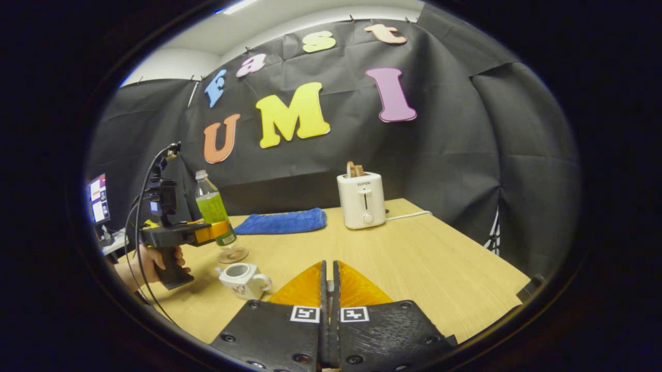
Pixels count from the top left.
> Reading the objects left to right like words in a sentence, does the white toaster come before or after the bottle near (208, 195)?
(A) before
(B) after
(B) after
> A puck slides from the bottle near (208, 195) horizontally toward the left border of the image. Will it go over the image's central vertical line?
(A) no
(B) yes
(A) no
